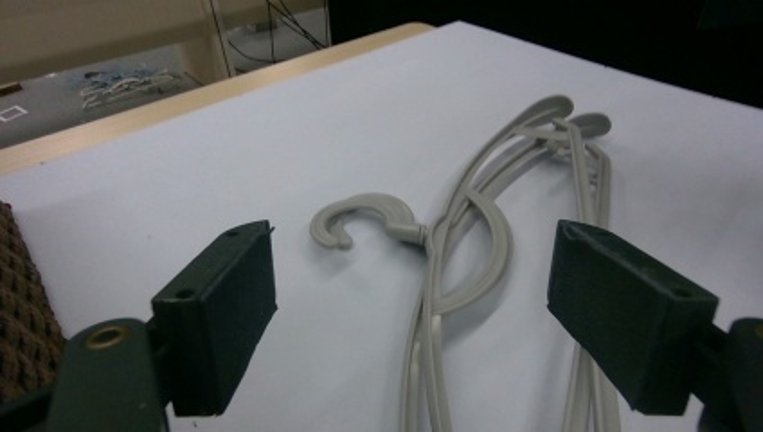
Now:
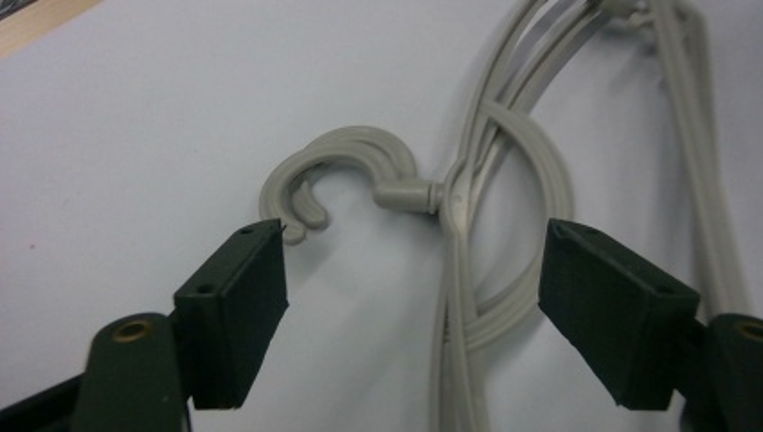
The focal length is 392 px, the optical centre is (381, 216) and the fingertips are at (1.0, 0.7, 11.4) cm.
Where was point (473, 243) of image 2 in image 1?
[446, 268]
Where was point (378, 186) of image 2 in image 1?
[388, 223]
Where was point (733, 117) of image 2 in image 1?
[623, 218]
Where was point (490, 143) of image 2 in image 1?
[464, 210]
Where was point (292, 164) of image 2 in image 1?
[332, 208]
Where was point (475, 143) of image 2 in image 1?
[454, 207]
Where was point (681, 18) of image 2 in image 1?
[595, 157]
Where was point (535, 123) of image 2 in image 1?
[496, 205]
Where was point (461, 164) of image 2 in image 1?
[442, 217]
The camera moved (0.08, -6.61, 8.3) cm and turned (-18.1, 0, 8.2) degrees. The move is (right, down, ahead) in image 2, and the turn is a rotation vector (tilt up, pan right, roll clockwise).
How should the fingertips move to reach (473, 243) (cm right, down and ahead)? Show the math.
In image 1: (446, 268)
Lens distortion: small
With the camera's turn undone = (446, 268) rotated by (18.1, 0, -8.2) degrees = (445, 133)
Shift in y = 133 - 243 = -110 px
Pixels from centre = 133 - 216 = -83 px
Depth = (focal length * move down - pixels from centre * move ahead) / shift = (392 * (-6.61) - (-83) * 8.3) / (-110) = (-2591.12 - (-688.9)) / (-110) = -1902.22 / (-110) = 17.3 cm
Right of the camera = (x - centre x) * depth / focal length = (473 - 381) * 17.3 / 392 = 4.1 cm
Down from the camera = (y - centre y) * depth / focal length = (243 - 216) * 17.3 / 392 = 1.2 cm
Offset = (right, down, depth) - fingertips = (4.1, 1.2, 17.3) - (1.0, 0.7, 11.4) = (3.1, 0.5, 5.9) cm
Between the fingers? no
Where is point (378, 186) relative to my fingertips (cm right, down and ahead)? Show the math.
In image 1: (388, 223)
Lens distortion: small
With the camera's turn undone = (388, 223) rotated by (18.1, 0, -8.2) degrees = (380, 95)
Shift in y = 95 - 186 = -91 px
Pixels from centre = 95 - 216 = -121 px
Depth = (focal length * move down - pixels from centre * move ahead) / shift = (392 * (-6.61) - (-121) * 8.3) / (-91) = (-2591.12 - (-1004.3)) / (-91) = -1586.82 / (-91) = 17.4 cm
Right of the camera = (x - centre x) * depth / focal length = (378 - 381) * 17.4 / 392 = -0.1 cm
Down from the camera = (y - centre y) * depth / focal length = (186 - 216) * 17.4 / 392 = -1.3 cm
Offset = (right, down, depth) - fingertips = (-0.1, -1.3, 17.4) - (1.0, 0.7, 11.4) = (-1.1, -2.0, 6.0) cm
Between the fingers? no
